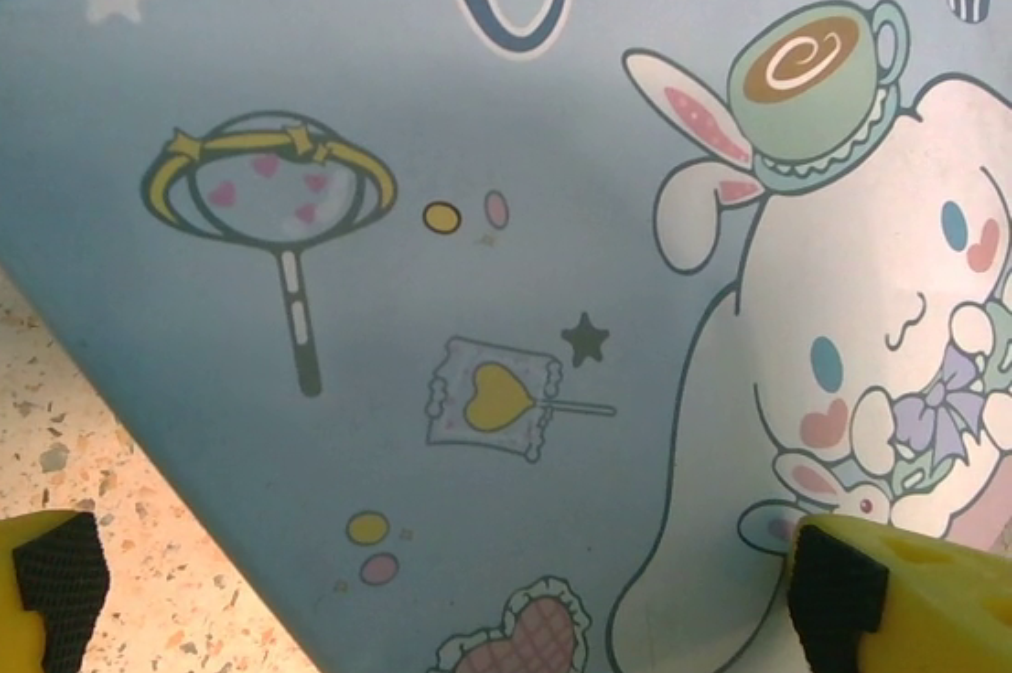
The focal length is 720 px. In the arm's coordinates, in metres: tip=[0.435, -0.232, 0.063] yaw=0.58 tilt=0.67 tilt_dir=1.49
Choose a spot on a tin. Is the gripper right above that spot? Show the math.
Tin: pixel (392, 218)
Going straight down, the gripper lands at: (435, 551)
Offset right in the picture ~ -0.011 m
Offset up in the picture ~ 0.041 m
Picture right, in the arm's axes = (cos(yaw), sin(yaw)) = (cos(0.58), sin(0.58)) = (0.836, 0.548)
Picture up, in the arm's axes = (-sin(yaw), cos(yaw)) = (-0.548, 0.836)
Move = offset right * picture right + offset up * picture up = -0.011 * (0.836, 0.548) + 0.041 * (-0.548, 0.836) = (-0.032, 0.028) m
Target = tip + move = (0.435, -0.232) + (-0.032, 0.028) = (0.403, -0.204) m
Distance to move = sqrt((-0.032)**2 + 0.028**2) = 0.043 m
Lined up (within 0.02 m)? 0.043 >= 0.02, so no
